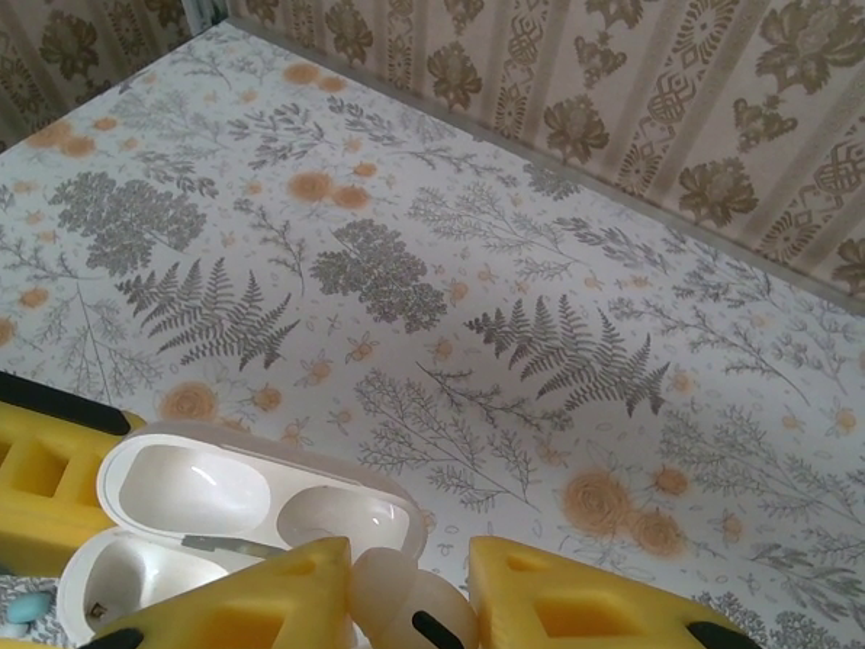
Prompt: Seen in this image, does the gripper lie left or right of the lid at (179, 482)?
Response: right

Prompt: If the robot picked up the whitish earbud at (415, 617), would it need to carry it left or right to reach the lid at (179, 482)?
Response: left

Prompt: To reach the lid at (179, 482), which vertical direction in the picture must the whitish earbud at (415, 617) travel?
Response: up

